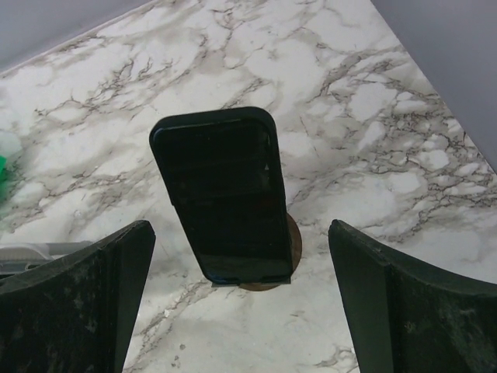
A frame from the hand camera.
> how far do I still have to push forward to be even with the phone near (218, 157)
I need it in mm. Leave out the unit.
49
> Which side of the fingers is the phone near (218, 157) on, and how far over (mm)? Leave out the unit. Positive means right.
-13
